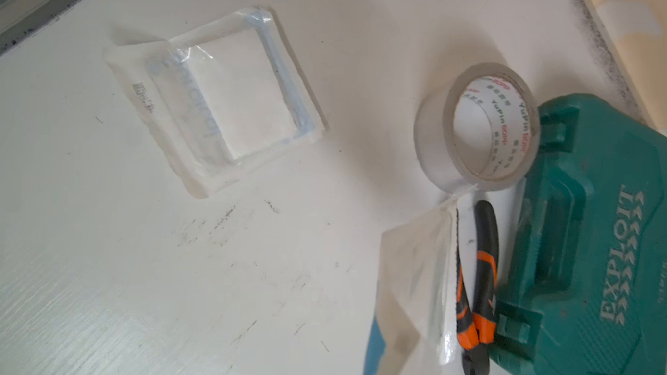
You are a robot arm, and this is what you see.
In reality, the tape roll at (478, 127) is 10.6 cm wide.
